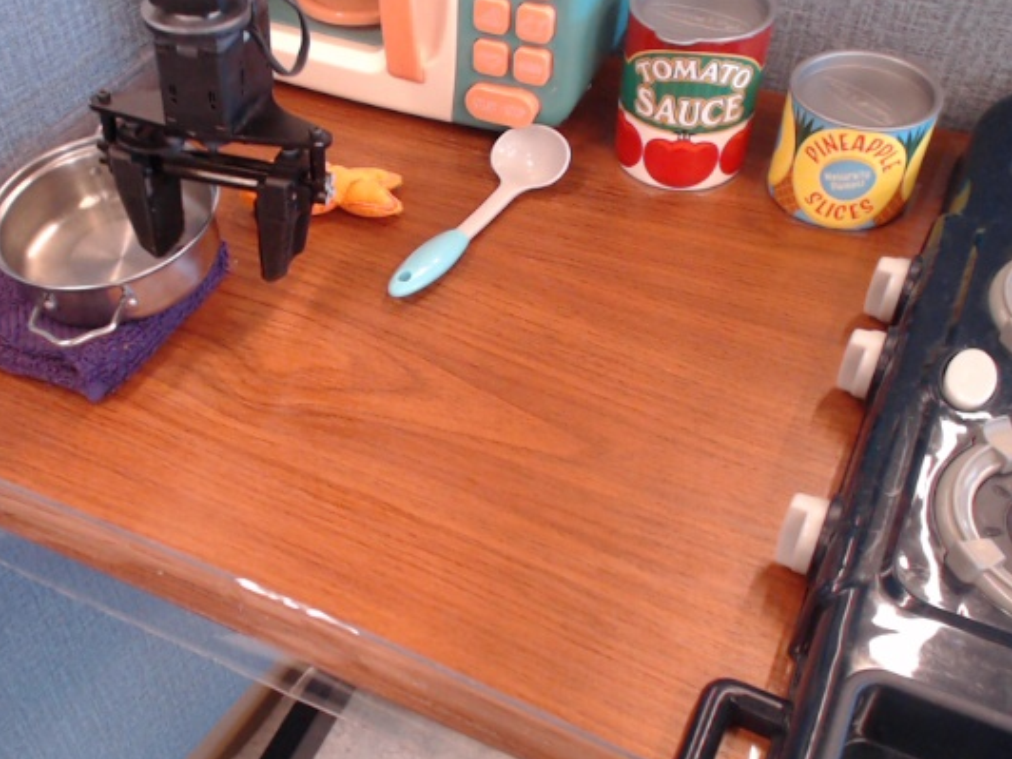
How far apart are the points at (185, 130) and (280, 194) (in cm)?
4.4
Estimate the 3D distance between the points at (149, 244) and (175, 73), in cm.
8.2
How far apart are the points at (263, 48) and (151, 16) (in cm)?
5.4
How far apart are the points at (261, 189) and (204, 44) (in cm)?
5.8
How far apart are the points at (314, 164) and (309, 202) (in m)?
0.03
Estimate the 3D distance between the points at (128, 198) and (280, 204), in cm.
7.0
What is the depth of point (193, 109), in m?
0.44
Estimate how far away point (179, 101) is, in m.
0.44
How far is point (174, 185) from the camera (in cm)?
49.6
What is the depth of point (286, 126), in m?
0.45
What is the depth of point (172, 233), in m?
0.50
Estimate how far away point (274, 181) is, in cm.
45.0
